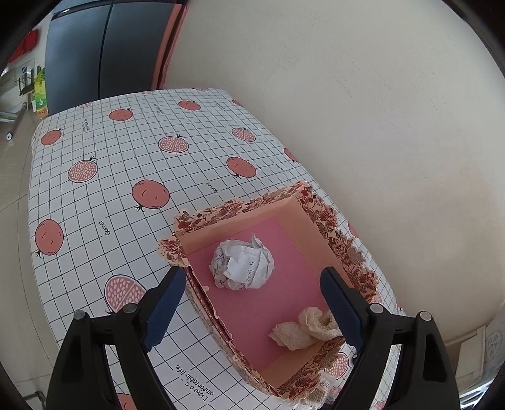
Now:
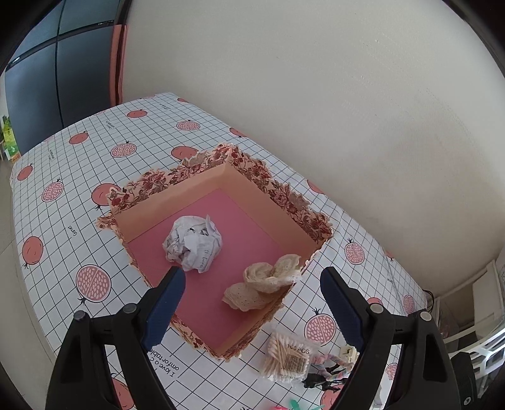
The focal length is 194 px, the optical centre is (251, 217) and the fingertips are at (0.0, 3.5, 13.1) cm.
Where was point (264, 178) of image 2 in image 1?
[329, 225]
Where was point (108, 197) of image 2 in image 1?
[176, 217]
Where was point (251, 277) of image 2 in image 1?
[311, 324]
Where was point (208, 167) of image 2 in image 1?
[278, 199]
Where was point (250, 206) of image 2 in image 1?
[303, 243]
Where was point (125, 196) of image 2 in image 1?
[197, 220]
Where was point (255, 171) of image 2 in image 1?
[322, 215]
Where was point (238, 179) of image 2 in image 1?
[298, 215]
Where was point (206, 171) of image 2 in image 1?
[274, 202]
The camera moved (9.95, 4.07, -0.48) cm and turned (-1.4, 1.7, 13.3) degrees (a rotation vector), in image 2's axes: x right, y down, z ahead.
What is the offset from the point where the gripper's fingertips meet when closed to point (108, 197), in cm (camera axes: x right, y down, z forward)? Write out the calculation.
Match in image 1: (176, 217)
Lens distortion: too large to triangulate
Depth ≈ 19.8 cm
Right of the camera ≈ -18.3 cm
Down from the camera ≈ -2.5 cm
From the fingertips = (right, down, depth) - fingertips = (-18.3, -2.5, 19.8) - (0.0, 3.5, 13.1) = (-18.3, -6.0, 6.7) cm
Between the fingers? no
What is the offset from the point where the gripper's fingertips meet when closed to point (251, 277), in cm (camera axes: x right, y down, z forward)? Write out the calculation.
Match in image 1: (311, 324)
Lens distortion: too large to triangulate
Depth ≈ 22.3 cm
Right of the camera ≈ 0.0 cm
Down from the camera ≈ 7.1 cm
From the fingertips = (right, down, depth) - fingertips = (0.0, 7.1, 22.3) - (0.0, 3.5, 13.1) = (0.0, 3.6, 9.2) cm
Between the fingers? no
